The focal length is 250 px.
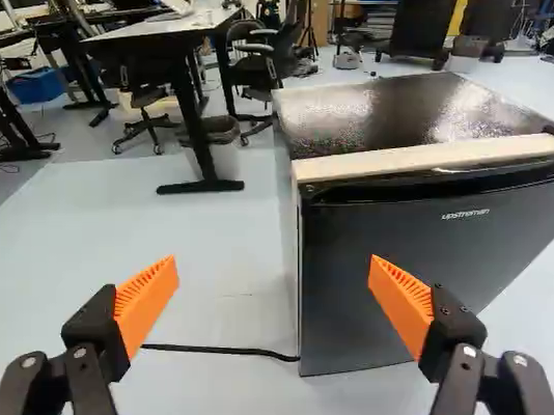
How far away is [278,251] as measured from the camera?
116.0 centimetres

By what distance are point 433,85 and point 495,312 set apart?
2.888ft

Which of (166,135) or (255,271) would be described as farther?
(166,135)

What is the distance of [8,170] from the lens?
5.719 feet

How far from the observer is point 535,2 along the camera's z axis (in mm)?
4127

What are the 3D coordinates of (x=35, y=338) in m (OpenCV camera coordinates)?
(-0.836, 0.456, 0.835)

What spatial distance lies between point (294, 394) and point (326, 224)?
707 millimetres

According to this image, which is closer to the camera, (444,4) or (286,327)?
(286,327)

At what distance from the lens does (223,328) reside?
909 mm

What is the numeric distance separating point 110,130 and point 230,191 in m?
1.528

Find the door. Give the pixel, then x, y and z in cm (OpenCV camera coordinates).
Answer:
[420,270], at (25.7, 11.2, 44.6)

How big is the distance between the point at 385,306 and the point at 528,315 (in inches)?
46.89

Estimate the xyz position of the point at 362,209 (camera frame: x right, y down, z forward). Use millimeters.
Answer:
(113, 2, 328)

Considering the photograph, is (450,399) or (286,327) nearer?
(450,399)

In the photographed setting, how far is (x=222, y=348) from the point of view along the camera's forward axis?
889 mm

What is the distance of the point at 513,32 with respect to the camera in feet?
10.735

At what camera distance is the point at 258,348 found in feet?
2.865

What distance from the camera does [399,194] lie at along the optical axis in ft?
1.085
